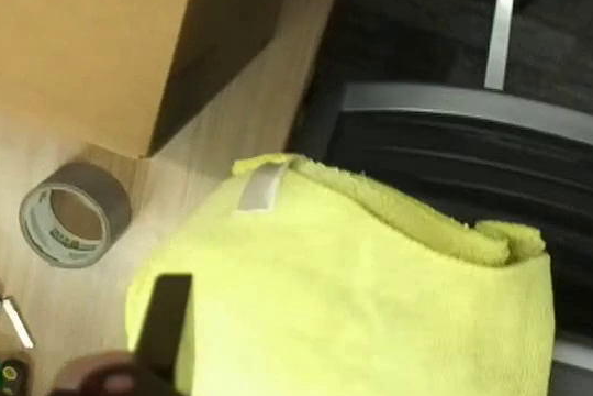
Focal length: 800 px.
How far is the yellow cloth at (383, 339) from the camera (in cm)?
31.8
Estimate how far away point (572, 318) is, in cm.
62.0
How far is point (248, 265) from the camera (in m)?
0.320
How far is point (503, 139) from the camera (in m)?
0.837
